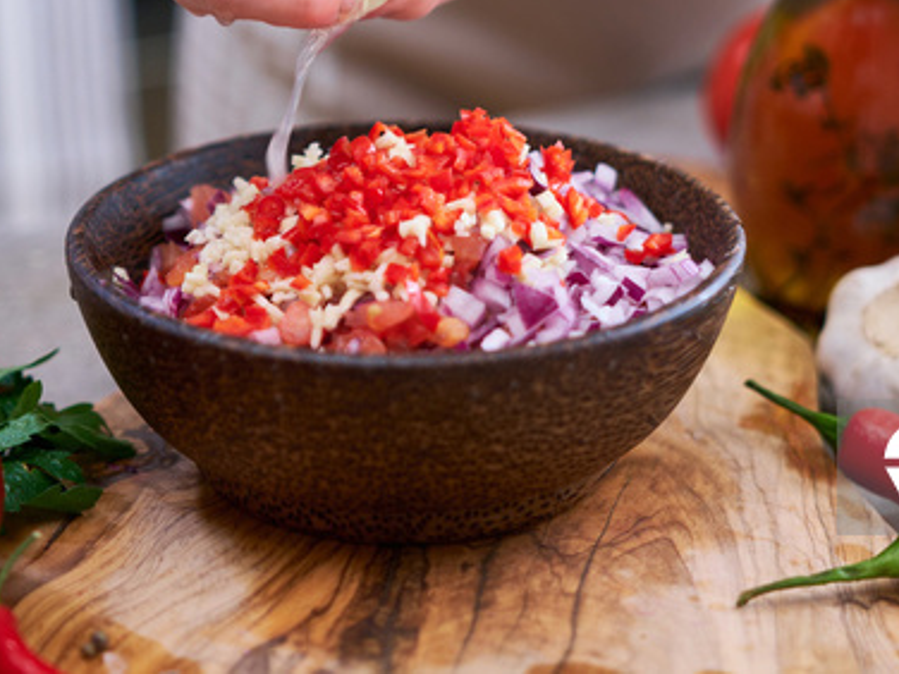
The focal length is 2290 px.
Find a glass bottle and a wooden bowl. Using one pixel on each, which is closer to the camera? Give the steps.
Glass bottle: pixel (866, 27), depth ≈ 62.6 cm
Wooden bowl: pixel (398, 402), depth ≈ 47.1 cm
Compare the depths: 47.1 < 62.6
Answer: wooden bowl
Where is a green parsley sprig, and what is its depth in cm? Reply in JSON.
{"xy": [37, 438], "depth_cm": 53.6}
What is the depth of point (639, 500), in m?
0.534
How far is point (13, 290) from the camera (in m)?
0.688
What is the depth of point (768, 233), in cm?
65.3
